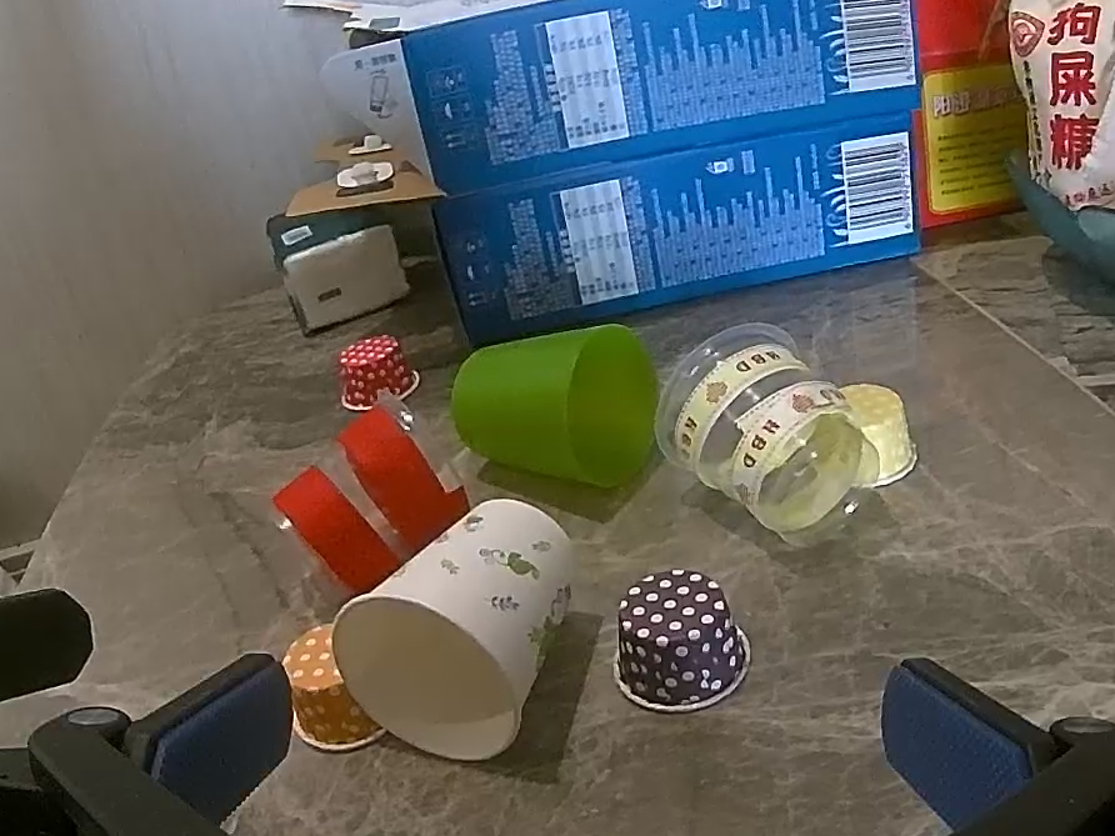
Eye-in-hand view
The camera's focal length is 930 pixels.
Question: For my lab report, what is the width of the white paper cup at (x=444, y=650)? Reply in plain English.
Answer: To fit around the white paper cup at (x=444, y=650), the fingers should spread 6.0 centimeters.

Question: Along its longest axis, how long is the white paper cup at (x=444, y=650)? Reply in plain English.
Answer: The length of the white paper cup at (x=444, y=650) is about 9.3 centimeters.

Question: Estimate depth: the white paper cup at (x=444, y=650). Reply in plain English.
Answer: In camera coordinates, the white paper cup at (x=444, y=650) has a depth of 28.7 centimeters.

Question: Now determine: the green cup at (x=561, y=403) or the orange dotted cup at (x=333, y=724), which is farther from the camera? Reply in plain English.
Answer: When the green cup at (x=561, y=403) and the orange dotted cup at (x=333, y=724) are compared by camera distance, the farther is the green cup.

